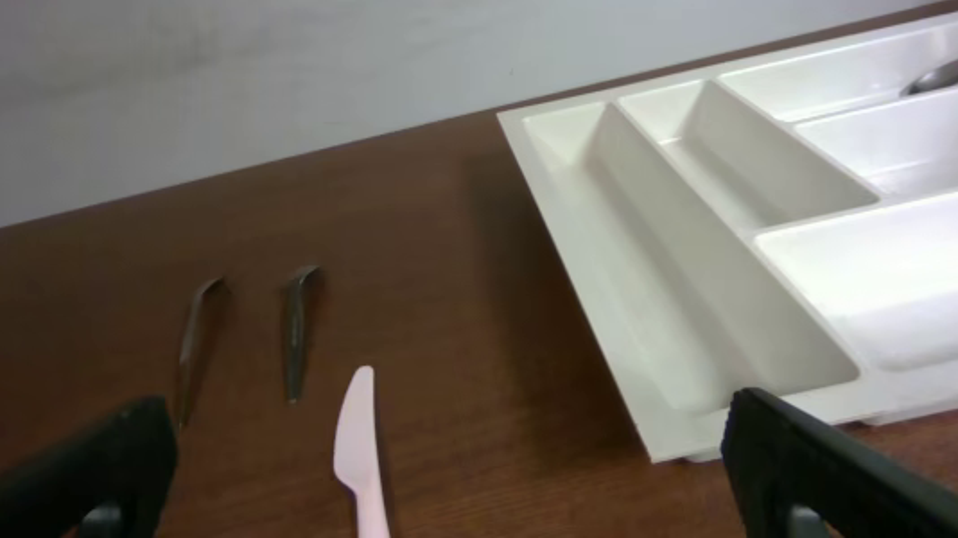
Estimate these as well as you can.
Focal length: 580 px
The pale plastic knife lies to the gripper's left.
